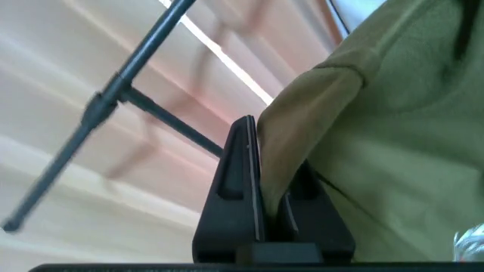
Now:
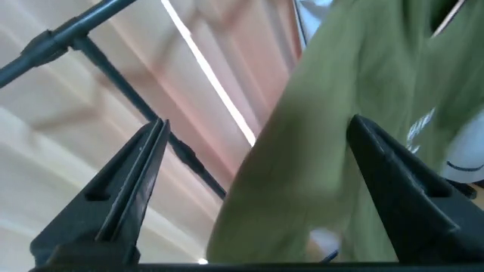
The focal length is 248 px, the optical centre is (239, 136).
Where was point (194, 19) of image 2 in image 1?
[221, 32]
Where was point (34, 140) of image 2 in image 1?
[110, 187]
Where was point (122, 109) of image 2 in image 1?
[175, 138]
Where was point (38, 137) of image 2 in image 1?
[113, 183]
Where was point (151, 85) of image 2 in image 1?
[195, 107]
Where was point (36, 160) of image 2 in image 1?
[116, 204]
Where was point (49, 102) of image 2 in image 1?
[113, 151]
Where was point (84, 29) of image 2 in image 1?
[127, 80]
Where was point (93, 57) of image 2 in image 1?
[141, 104]
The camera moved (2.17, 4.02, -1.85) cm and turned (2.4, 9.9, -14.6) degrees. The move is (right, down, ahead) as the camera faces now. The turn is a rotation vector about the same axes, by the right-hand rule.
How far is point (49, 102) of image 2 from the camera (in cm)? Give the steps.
In image 1: (113, 151)
Lens distortion: small
With the camera's turn undone = (113, 151) rotated by (-2.4, -9.9, 14.6) degrees = (52, 122)
Parallax in y = 122 − 102 = 20 px
Pixels from centre = 122 − 136 = -14 px
Depth = (focal length × move down − pixels from centre × move ahead) ÷ parallax = (248 × 4.02 − (-14) × (-1.85)) ÷ 20 = (996.96 − 25.9) ÷ 20 = 971.06 ÷ 20 = 48.6 cm
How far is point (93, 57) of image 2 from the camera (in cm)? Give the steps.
In image 1: (141, 104)
Lens distortion: small
With the camera's turn undone = (141, 104) rotated by (-2.4, -9.9, 14.6) degrees = (100, 81)
Parallax in y = 81 − 57 = 24 px
Pixels from centre = 81 − 136 = -55 px
Depth = (focal length × move down − pixels from centre × move ahead) ÷ parallax = (248 × 4.02 − (-55) × (-1.85)) ÷ 24 = (996.96 − 101.75) ÷ 24 = 895.21 ÷ 24 = 37.3 cm
